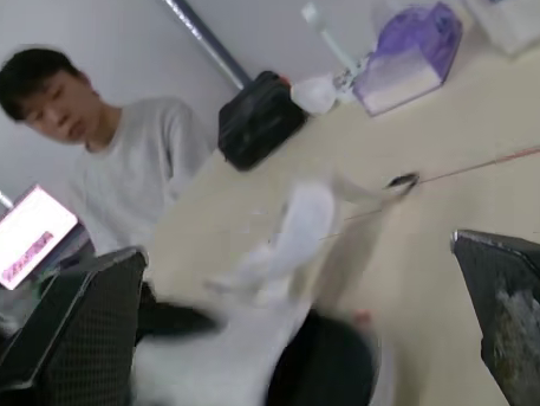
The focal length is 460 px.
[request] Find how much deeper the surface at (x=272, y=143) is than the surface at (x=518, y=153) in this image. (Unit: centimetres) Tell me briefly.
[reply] My estimate is 44.2 centimetres.
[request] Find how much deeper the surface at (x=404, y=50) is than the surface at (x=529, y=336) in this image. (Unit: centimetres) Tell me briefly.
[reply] My estimate is 40.7 centimetres.
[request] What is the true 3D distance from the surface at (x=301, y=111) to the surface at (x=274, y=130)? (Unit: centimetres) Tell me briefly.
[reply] approx 5.3 centimetres
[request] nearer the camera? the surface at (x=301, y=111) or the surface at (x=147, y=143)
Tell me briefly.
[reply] The surface at (x=301, y=111).
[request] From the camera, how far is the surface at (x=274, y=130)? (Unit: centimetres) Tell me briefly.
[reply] Around 75.1 centimetres.
